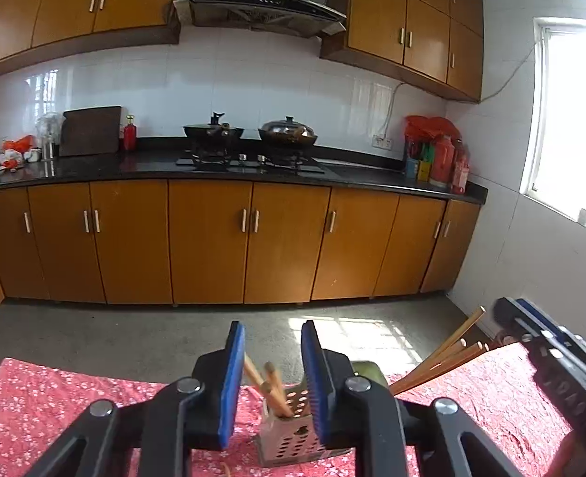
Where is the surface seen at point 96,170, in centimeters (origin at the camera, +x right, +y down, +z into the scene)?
(-89.7, -33.3, 110.3)

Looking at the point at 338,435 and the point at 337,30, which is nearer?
the point at 338,435

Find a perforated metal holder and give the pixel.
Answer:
[288, 443]

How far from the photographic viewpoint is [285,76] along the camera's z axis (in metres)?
1.620

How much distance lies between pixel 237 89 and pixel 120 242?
1.099 m

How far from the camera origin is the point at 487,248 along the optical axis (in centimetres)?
165.8

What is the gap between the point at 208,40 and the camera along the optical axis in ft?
4.616

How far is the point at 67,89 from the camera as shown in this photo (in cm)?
124.1

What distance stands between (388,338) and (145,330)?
4.250ft

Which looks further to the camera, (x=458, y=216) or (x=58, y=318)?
(x=458, y=216)

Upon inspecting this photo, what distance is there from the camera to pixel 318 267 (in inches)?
61.07

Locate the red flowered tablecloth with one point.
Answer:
[37,424]

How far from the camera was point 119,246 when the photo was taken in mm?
1203

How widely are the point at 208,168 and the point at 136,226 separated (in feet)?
1.397

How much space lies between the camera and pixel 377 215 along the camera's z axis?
151.0 centimetres

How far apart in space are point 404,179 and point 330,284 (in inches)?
32.94

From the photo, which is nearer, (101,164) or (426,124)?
(101,164)

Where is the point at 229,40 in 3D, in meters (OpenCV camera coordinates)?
(-0.355, -1.207, 1.440)

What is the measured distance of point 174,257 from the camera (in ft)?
4.294
